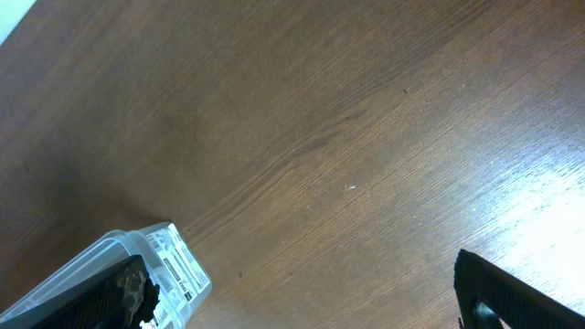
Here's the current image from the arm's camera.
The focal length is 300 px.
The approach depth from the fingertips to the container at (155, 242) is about 19.9 centimeters.
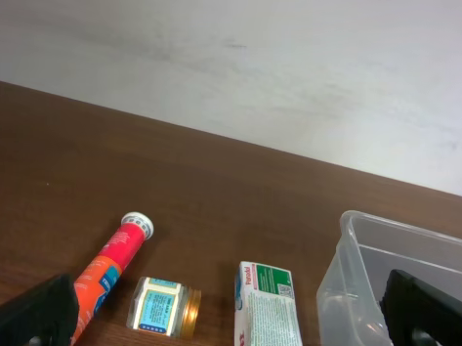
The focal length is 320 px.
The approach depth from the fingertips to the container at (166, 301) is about 10.2 centimeters.
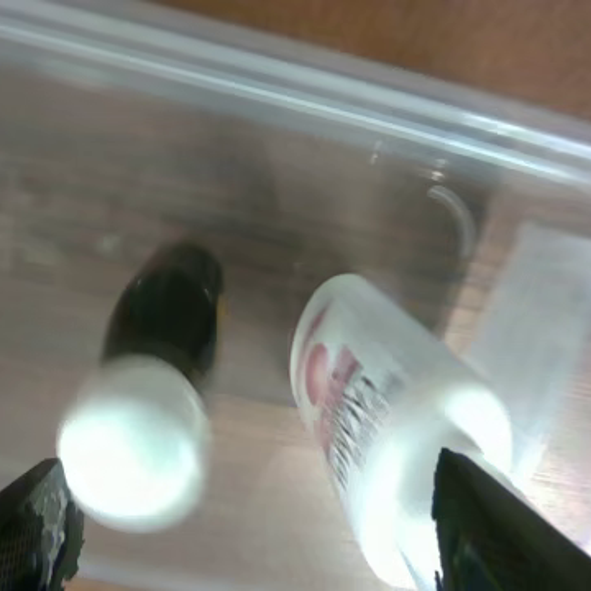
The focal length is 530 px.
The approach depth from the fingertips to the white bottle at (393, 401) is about 3.5 centimeters.
